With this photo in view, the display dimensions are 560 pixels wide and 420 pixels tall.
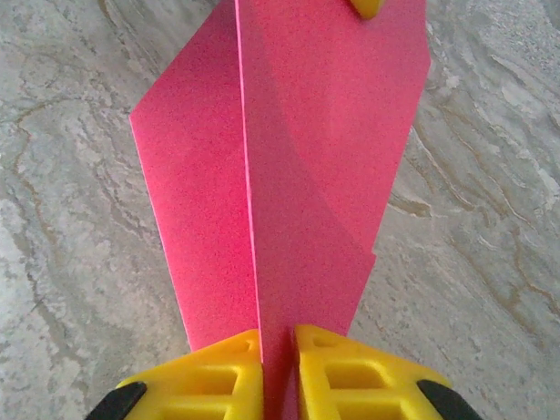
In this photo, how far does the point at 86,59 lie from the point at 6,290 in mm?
81

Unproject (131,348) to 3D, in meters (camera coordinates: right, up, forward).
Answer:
(-0.041, -0.038, 0.097)

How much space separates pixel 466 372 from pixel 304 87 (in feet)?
0.346

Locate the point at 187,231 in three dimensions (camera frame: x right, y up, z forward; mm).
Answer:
(-29, -7, 111)

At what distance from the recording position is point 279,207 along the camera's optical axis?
10.1 cm

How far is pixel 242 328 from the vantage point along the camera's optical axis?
0.103 metres

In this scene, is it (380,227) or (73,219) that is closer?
(73,219)

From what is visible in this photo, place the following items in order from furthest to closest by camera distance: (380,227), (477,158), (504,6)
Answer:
1. (504,6)
2. (477,158)
3. (380,227)

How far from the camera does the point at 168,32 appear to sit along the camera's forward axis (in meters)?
0.137

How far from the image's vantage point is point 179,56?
0.438 feet

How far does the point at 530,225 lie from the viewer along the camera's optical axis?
5.60 inches

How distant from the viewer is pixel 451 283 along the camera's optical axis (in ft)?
0.410

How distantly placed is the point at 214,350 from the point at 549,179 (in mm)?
158

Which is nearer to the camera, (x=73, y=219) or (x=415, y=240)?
(x=73, y=219)

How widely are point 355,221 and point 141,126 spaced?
79mm

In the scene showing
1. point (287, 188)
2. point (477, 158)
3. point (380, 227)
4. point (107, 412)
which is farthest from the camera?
point (477, 158)

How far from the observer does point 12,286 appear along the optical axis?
9.6 cm

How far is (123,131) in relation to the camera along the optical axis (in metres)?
0.118

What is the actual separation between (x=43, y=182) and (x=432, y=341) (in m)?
0.133

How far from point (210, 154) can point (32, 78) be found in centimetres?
6.5

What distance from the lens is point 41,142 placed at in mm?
111

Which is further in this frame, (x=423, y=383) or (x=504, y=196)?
(x=504, y=196)

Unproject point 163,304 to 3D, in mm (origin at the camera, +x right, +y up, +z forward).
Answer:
(-34, -27, 102)
